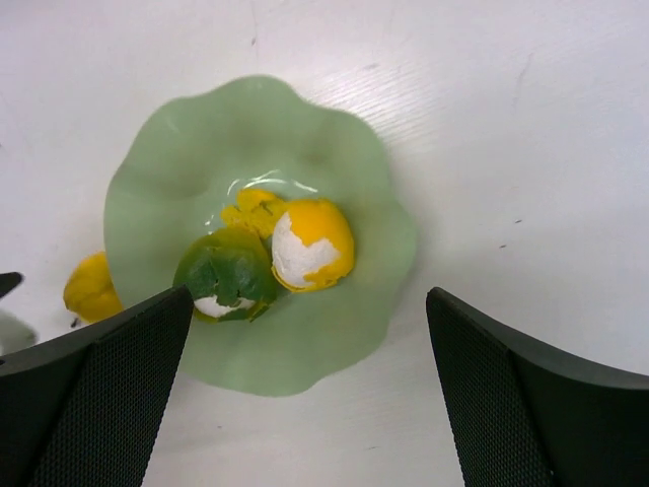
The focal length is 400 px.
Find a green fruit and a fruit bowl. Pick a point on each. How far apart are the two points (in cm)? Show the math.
Green fruit: pixel (226, 264), depth ≈ 29.0 cm
Fruit bowl: pixel (246, 134), depth ≈ 29.3 cm
Gap across the image ≈ 9.7 cm
Depth gap = 29.3 − 29.0 = 0.3 cm
Straight-line distance = √(gap across the image² + depth gap²) = √(9.7² + 0.3²) = 9.7 cm
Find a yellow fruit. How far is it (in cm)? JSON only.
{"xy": [91, 298], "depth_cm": 31.6}
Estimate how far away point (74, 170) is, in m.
0.358
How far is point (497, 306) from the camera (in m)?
0.317
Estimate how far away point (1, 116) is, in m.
0.361
